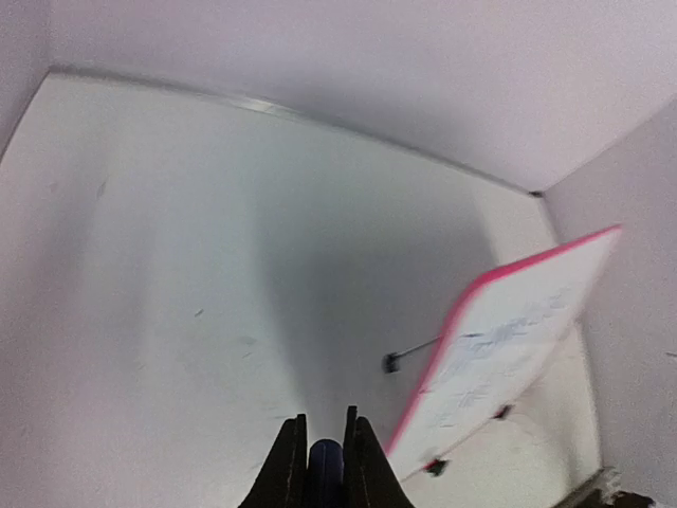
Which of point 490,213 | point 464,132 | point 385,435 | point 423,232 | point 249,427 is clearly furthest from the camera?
point 464,132

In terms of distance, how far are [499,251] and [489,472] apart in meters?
0.346

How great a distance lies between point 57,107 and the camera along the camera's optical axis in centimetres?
33.6

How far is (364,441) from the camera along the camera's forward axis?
0.249 feet

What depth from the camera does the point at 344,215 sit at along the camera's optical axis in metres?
0.448

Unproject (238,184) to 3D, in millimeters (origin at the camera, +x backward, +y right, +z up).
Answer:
(-402, -105, 73)

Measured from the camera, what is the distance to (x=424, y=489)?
35.0 cm

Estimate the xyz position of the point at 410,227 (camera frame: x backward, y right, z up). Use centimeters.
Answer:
(-48.8, 11.2, 2.8)

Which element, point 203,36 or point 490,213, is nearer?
point 203,36

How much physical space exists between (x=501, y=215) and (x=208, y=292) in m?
0.504

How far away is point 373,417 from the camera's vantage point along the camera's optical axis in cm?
36.5

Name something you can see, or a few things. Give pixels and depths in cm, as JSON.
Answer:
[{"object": "thin dark rod", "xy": [414, 348], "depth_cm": 41.8}]

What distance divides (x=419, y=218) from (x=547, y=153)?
0.453 m

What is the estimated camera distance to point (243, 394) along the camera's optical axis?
32.1cm

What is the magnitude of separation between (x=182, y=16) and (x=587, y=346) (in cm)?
89.8

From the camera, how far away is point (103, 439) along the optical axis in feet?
0.821

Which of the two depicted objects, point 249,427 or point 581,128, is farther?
point 581,128

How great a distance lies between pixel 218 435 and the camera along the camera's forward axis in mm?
296
